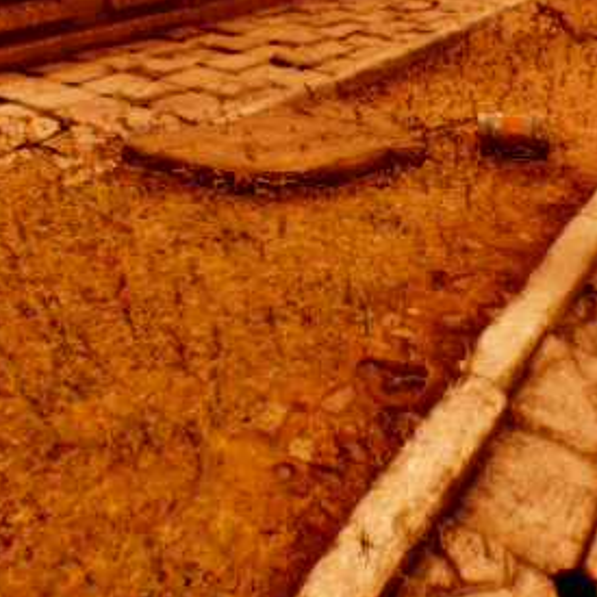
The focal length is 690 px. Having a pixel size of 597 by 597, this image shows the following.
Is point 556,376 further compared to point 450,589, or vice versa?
point 556,376

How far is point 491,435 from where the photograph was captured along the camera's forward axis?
168 inches

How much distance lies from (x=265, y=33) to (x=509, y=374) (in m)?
11.8

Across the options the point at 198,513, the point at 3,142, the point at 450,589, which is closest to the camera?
the point at 450,589

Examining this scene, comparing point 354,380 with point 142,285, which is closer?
point 354,380

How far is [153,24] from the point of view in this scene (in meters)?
14.2

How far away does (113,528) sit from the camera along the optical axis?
3.79 metres

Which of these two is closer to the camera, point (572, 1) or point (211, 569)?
point (211, 569)

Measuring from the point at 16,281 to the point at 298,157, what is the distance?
2974 millimetres

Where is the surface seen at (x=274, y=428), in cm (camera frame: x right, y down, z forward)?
(-10, 70, 413)

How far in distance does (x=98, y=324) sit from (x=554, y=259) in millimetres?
3523

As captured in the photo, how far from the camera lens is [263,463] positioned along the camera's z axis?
13.1 feet

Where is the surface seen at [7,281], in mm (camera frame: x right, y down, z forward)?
(-2200, -193, 5868)

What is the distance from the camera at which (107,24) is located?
13733 mm

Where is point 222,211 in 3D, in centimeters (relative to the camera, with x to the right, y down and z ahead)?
(-68, -86, 672)

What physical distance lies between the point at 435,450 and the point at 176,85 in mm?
9022

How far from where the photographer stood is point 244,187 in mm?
7026

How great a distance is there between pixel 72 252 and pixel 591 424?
14.3 feet

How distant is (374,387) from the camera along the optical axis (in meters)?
4.48

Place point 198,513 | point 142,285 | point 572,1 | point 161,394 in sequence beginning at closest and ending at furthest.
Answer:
point 198,513, point 161,394, point 142,285, point 572,1

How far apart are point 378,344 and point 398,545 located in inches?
59.1

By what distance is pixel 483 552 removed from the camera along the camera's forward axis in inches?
144

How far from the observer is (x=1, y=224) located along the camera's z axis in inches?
286
